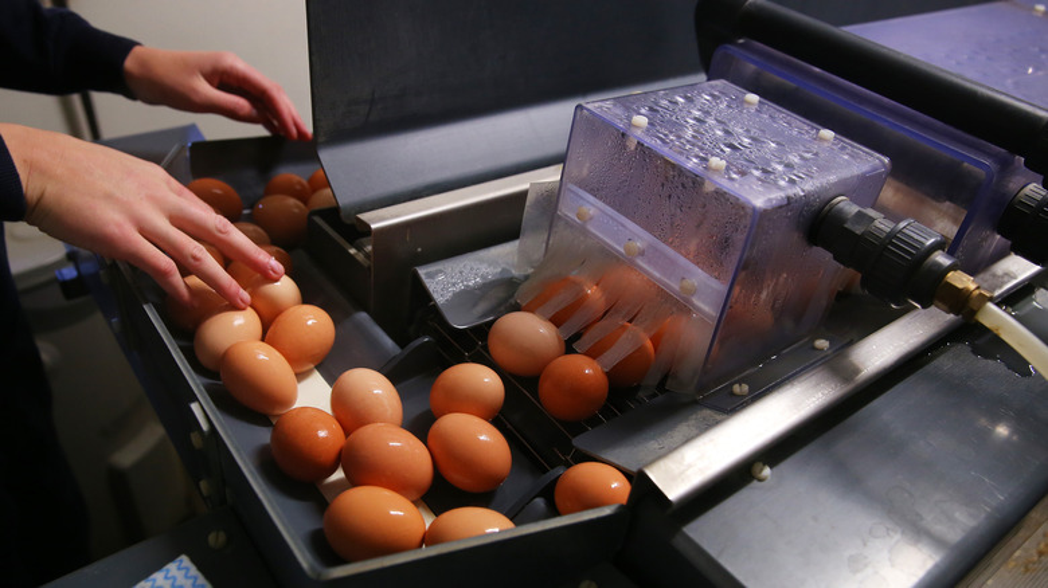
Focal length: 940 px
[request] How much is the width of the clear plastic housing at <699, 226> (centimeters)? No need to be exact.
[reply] 18 cm
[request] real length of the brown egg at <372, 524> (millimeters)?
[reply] 53 mm
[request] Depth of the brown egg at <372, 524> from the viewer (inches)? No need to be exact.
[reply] 19 in
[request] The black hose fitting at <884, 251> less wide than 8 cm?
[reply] yes
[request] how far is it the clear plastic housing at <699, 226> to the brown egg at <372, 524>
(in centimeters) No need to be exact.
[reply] 25 cm
